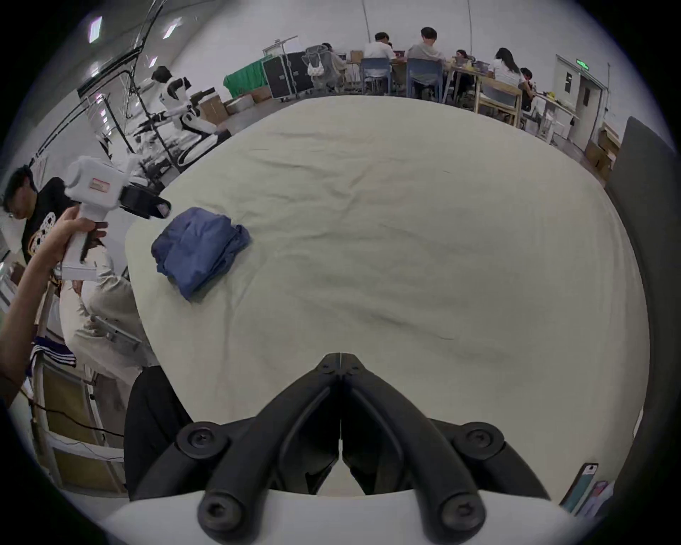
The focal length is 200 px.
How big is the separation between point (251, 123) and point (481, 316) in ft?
14.68

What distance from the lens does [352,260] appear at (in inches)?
11.26

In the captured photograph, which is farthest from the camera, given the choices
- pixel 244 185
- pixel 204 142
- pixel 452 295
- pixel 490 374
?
pixel 204 142

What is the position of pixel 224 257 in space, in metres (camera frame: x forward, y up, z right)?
(0.314, 0.027, -0.201)

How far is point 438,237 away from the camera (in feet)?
0.93

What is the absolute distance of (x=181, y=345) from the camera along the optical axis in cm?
25.8

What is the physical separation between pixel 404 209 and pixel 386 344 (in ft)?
0.74

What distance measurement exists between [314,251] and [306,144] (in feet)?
1.42

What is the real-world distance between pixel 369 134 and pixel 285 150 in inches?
10.34

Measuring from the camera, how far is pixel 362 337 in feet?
0.75

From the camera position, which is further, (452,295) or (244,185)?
(244,185)

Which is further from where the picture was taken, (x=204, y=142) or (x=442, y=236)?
(x=204, y=142)

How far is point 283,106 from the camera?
3413mm

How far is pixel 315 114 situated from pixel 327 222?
0.79 metres

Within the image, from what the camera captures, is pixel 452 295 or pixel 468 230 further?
pixel 468 230

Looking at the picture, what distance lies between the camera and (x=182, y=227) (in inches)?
12.44

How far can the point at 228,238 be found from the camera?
0.31m

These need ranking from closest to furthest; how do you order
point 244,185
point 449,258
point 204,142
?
point 449,258, point 244,185, point 204,142

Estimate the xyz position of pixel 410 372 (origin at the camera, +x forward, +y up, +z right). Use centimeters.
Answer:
(19.6, -10.9, 7.7)

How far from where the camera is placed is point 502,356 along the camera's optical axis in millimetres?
180

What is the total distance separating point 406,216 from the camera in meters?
0.32

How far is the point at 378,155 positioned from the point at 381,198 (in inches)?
6.93

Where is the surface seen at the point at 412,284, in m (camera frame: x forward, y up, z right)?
(0.252, -0.014, 0.094)
